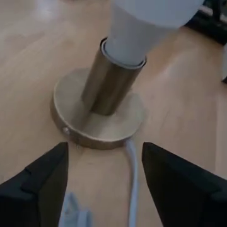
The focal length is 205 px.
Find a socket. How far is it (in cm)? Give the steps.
Pixel: (98, 109)
Edge pixels: (90, 70), (129, 90)
Size in the image = √((129 - 90)² + (90 - 70)²) = 44 px
Actual size ≈ 3.7 cm
Distance from the camera = focal length · actual size / size in the image = 205 · 3.7 / 44 = 17.2 cm
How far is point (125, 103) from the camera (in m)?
0.224
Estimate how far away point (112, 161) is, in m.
0.190
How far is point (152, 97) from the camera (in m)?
0.260
